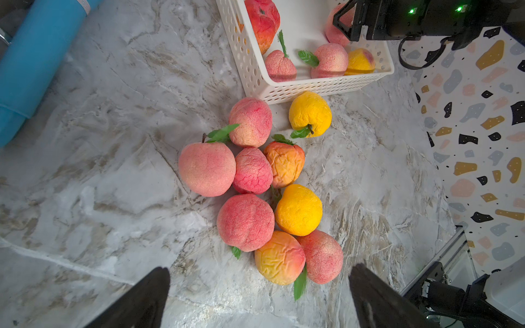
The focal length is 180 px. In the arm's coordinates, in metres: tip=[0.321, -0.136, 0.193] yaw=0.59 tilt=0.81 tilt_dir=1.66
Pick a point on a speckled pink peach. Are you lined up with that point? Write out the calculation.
Speckled pink peach: pixel (250, 113)
Spot straight below the gripper: (200, 237)
Error right in the image ≈ 0.041 m
Error up in the image ≈ 0.149 m
Image right, in the arm's axes = (cos(yaw), sin(yaw)) = (cos(0.59), sin(0.59)) = (0.831, 0.556)
Image up, in the arm's axes = (-sin(yaw), cos(yaw)) = (-0.556, 0.831)
Move = error right × image right + error up × image up = 0.041 × (0.831, 0.556) + 0.149 × (-0.556, 0.831) = (-0.049, 0.147) m
Goal = tip + move = (0.321, -0.136) + (-0.049, 0.147) = (0.272, 0.011) m
Length of the move = √((-0.049)² + 0.147²) = 0.155 m
Lined up (within 0.02 m)? 0.155 ≥ 0.02, so no
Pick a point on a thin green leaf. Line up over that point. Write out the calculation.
Thin green leaf: pixel (307, 56)
Spot straight below the gripper: (200, 237)
Error right in the image ≈ 0.179 m
Error up in the image ≈ 0.317 m
Image right, in the arm's axes = (cos(yaw), sin(yaw)) = (cos(0.59), sin(0.59)) = (0.831, 0.556)
Image up, in the arm's axes = (-sin(yaw), cos(yaw)) = (-0.556, 0.831)
Move = error right × image right + error up × image up = 0.179 × (0.831, 0.556) + 0.317 × (-0.556, 0.831) = (-0.028, 0.363) m
Goal = tip + move = (0.321, -0.136) + (-0.028, 0.363) = (0.293, 0.227) m
Length of the move = √((-0.028)² + 0.363²) = 0.364 m
Lined up to begin with (within 0.02 m)? 0.364 ≥ 0.02, so no
